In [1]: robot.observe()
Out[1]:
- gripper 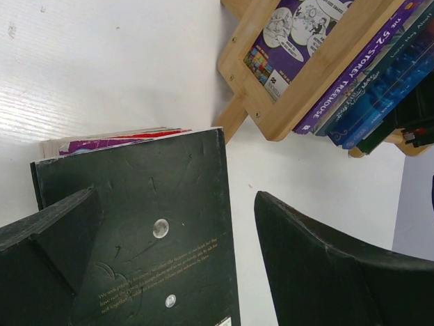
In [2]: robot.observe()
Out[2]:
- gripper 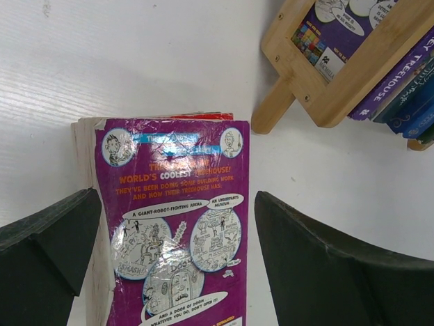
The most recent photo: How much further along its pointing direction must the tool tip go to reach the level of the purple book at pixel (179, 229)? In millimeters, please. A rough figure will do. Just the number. 14
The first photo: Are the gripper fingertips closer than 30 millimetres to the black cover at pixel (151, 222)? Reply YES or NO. NO
